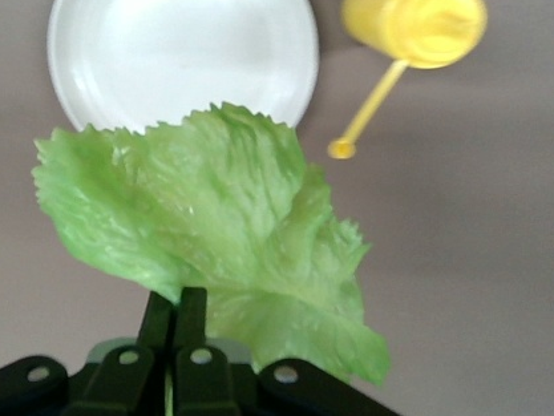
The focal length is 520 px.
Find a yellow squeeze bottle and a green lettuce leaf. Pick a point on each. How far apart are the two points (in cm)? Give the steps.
Yellow squeeze bottle: at (421, 17), depth: about 23.7 cm
Green lettuce leaf: at (213, 202), depth: about 15.8 cm
Gap across the image: about 12.2 cm
Depth gap = 23.7 - 15.8 = 7.9 cm
Straight-line distance = sqrt(gap across the image^2 + depth gap^2) = sqrt(12.2^2 + 7.9^2) = 14.5 cm
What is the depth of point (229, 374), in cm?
11.2
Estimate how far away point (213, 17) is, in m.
0.391
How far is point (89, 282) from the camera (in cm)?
46.7
